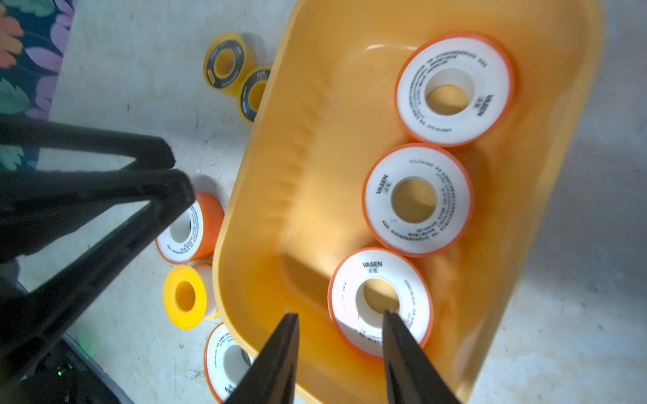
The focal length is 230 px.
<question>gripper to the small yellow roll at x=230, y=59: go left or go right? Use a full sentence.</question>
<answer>To reach the small yellow roll at x=230, y=59, the hand has to go left.</answer>
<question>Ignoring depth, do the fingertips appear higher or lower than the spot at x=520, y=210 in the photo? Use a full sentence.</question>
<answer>In the photo, the fingertips appear lower than the spot at x=520, y=210.</answer>
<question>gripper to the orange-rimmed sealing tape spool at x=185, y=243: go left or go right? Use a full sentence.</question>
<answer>To reach the orange-rimmed sealing tape spool at x=185, y=243, the hand has to go left.</answer>
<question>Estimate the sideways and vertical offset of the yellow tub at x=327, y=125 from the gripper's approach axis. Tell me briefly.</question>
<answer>You'd move 0.6 cm left and 5.3 cm up.</answer>
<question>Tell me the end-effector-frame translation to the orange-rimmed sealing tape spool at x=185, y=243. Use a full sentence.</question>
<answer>Move the gripper 14.3 cm left, 4.6 cm down and 11.2 cm forward.</answer>
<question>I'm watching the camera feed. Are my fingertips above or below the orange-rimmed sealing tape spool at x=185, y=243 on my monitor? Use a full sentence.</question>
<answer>In the picture, the fingertips are below the orange-rimmed sealing tape spool at x=185, y=243.</answer>
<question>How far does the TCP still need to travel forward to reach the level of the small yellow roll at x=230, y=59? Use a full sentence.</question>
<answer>Along the gripper's pointing direction, the small yellow roll at x=230, y=59 lies ahead of the fingertips by 19.8 cm.</answer>
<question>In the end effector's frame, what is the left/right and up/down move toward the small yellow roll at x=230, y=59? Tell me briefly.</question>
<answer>Shift 10.5 cm left and 10.2 cm up.</answer>
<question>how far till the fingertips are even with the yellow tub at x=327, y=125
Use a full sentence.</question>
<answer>In the gripper's forward direction, the gap from the tips to the yellow tub at x=327, y=125 measures 13.6 cm.</answer>
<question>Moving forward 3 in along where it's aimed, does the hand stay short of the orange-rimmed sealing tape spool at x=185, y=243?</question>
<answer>yes</answer>
